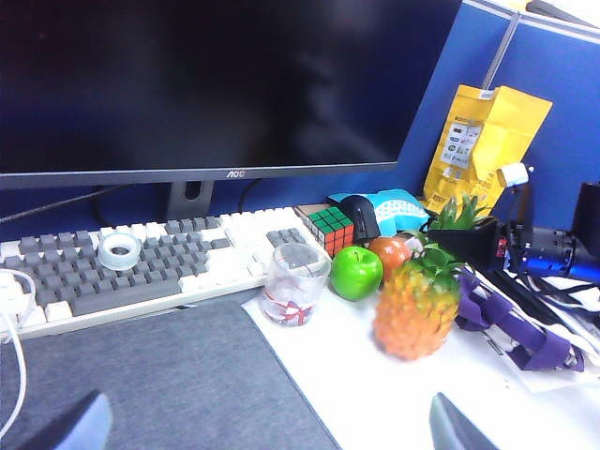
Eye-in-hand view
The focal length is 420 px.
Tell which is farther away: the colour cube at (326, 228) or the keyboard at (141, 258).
colour cube
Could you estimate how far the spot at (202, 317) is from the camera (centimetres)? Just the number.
50.8
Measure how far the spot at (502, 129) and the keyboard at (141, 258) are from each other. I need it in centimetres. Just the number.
67.2
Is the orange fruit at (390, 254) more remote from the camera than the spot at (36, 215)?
Yes.
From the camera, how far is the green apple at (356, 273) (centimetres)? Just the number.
62.8
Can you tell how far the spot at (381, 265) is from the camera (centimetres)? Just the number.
65.0
